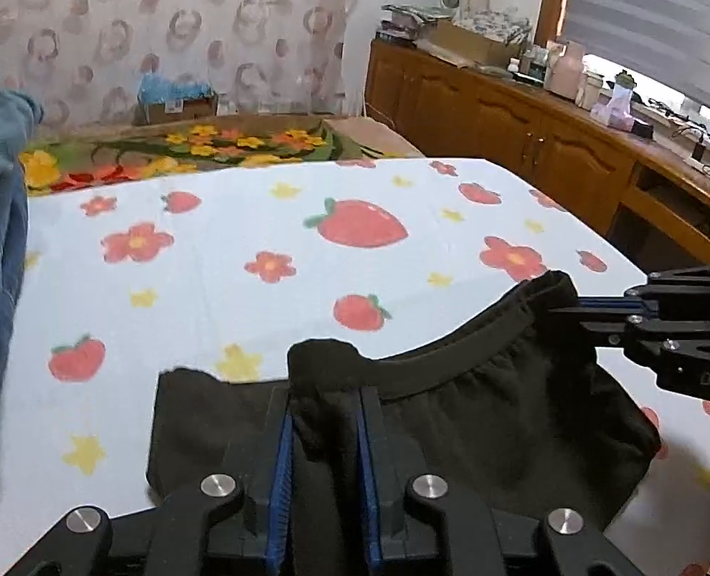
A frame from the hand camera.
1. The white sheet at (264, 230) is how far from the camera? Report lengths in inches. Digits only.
11.9
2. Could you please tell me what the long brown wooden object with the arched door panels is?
It is a wooden cabinet with a countertop that holds various items.
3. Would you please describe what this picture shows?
Black grippers are holding a dark garment with a gathered waistband over a white sheet printed with strawberries, flowers and stars, in a room with a wooden cabinet and a patterned curtain.
